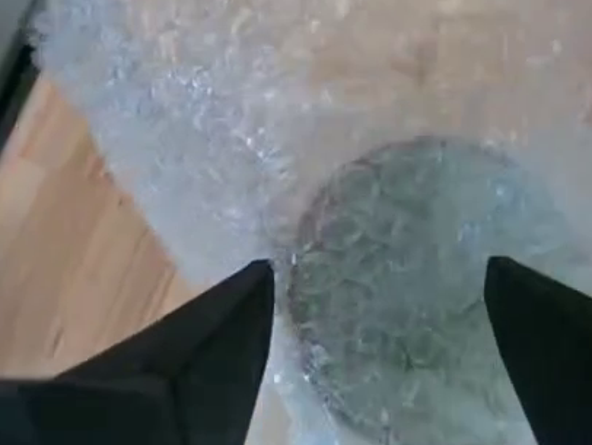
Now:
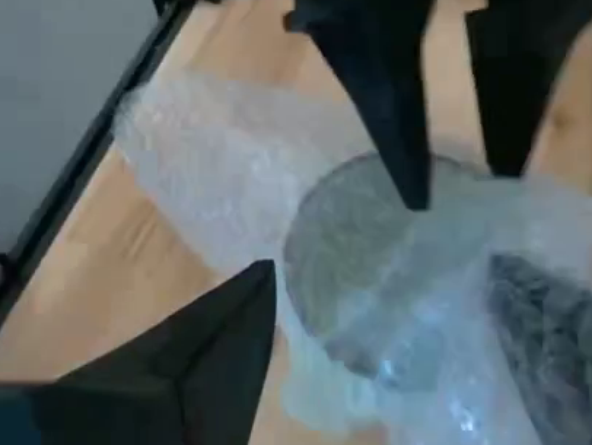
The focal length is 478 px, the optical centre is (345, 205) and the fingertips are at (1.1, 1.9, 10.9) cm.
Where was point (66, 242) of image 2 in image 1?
[18, 157]
